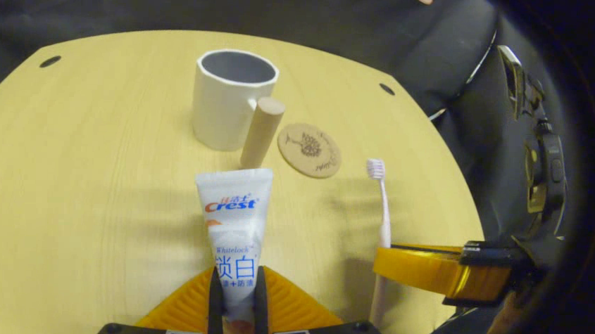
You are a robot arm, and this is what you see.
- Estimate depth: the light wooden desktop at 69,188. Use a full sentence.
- Relative to the camera, the light wooden desktop at 69,188 sits at a depth of 13.8 cm.
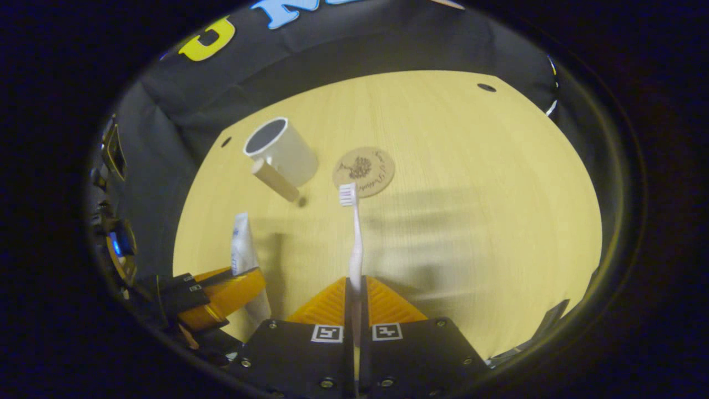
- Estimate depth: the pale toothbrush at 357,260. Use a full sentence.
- Relative to the camera, the pale toothbrush at 357,260 sits at a depth of 13.6 cm.
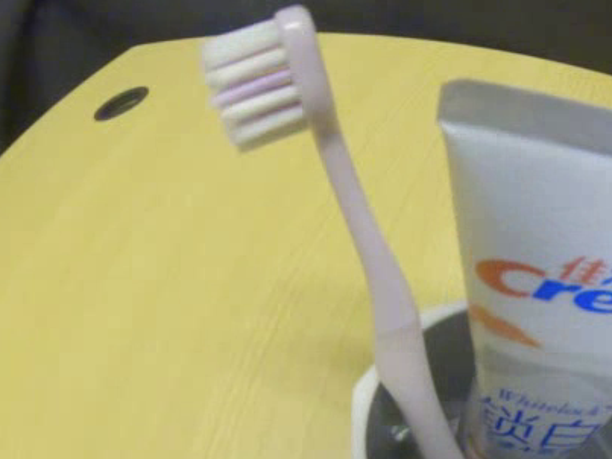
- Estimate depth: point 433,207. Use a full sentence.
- Relative to the camera, point 433,207 sits at a depth of 29.5 cm.
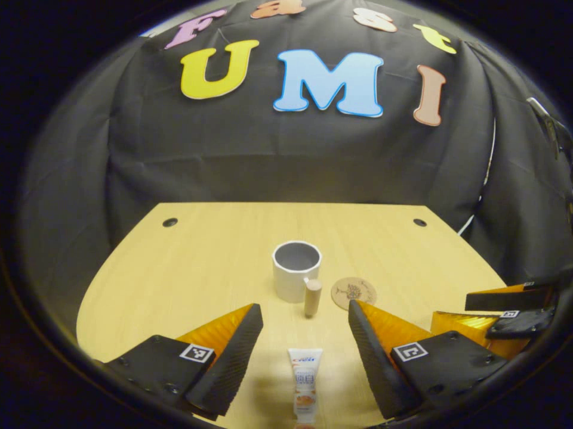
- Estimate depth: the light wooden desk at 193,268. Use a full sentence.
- Relative to the camera, the light wooden desk at 193,268 sits at a depth of 38.2 cm.
